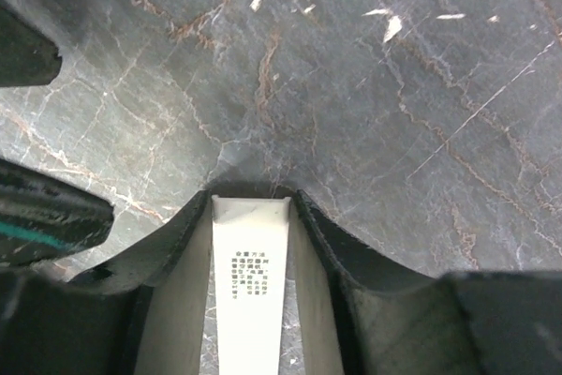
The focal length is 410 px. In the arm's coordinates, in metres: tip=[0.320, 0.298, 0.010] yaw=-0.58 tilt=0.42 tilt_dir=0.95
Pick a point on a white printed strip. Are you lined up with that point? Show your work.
White printed strip: at (250, 219)
Going straight down, the gripper lands at: (251, 193)
Error right in the image ~ 0.000 m
Error up in the image ~ -0.011 m
Image right, in the arm's axes = (cos(yaw), sin(yaw)) = (cos(-0.58), sin(-0.58)) = (0.836, -0.548)
Image up, in the arm's axes = (-sin(yaw), cos(yaw)) = (0.548, 0.836)
Move = error right * image right + error up * image up = 0.000 * (0.836, -0.548) + (-0.011) * (0.548, 0.836) = (-0.006, -0.009) m
Target = tip + move = (0.320, 0.298) + (-0.006, -0.009) = (0.314, 0.289) m
Distance to move = sqrt((-0.006)**2 + (-0.009)**2) = 0.011 m
Lined up (within 0.02 m)? 0.011 < 0.02, so yes
